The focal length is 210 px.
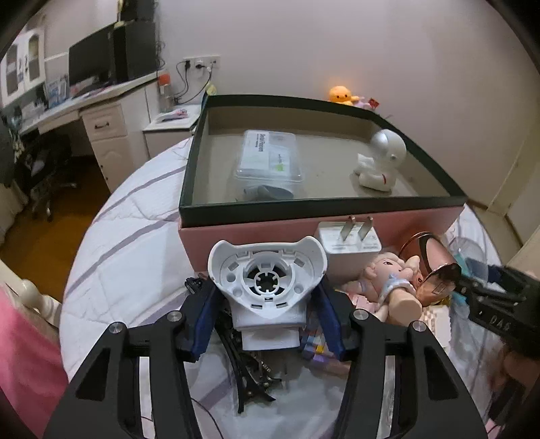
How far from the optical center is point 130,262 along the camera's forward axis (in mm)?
130

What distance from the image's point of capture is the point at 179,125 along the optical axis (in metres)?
0.948

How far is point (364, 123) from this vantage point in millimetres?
302

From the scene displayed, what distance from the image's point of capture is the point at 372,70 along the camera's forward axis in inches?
36.80

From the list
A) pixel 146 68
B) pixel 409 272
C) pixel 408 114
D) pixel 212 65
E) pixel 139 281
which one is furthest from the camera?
pixel 408 114

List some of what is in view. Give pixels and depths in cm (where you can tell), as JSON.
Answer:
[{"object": "black hair clip", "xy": [250, 365], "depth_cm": 9.4}, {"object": "desk", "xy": [101, 111], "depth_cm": 67.0}, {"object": "clear plastic case", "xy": [268, 159]}]

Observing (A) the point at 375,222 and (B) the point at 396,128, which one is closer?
(A) the point at 375,222

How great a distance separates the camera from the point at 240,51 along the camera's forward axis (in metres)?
0.927

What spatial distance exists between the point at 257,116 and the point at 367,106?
115.9 centimetres

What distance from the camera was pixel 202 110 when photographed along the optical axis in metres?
0.201

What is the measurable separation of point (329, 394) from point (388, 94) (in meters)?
1.578

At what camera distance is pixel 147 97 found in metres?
0.885

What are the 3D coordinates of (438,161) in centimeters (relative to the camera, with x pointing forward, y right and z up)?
(133.6, 157.9, 54.4)

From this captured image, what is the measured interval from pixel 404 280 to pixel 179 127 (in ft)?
3.667

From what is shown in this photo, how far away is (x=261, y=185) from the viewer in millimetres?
166

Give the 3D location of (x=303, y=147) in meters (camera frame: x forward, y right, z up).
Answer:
(0.263, 0.052, 0.099)

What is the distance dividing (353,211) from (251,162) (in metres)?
0.093

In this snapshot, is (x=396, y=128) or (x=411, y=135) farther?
(x=411, y=135)
